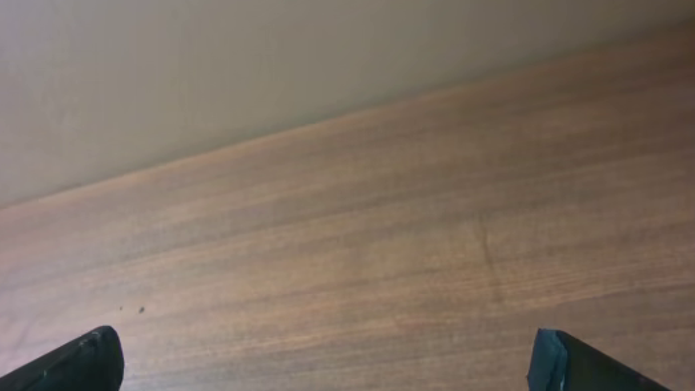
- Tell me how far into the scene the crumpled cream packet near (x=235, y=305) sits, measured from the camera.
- I can't find the crumpled cream packet in this picture.
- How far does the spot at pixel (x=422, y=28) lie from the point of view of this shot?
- Roughly 57.0 centimetres.
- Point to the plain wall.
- (x=245, y=33)
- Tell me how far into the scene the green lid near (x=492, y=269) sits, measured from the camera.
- I can't see the green lid here.
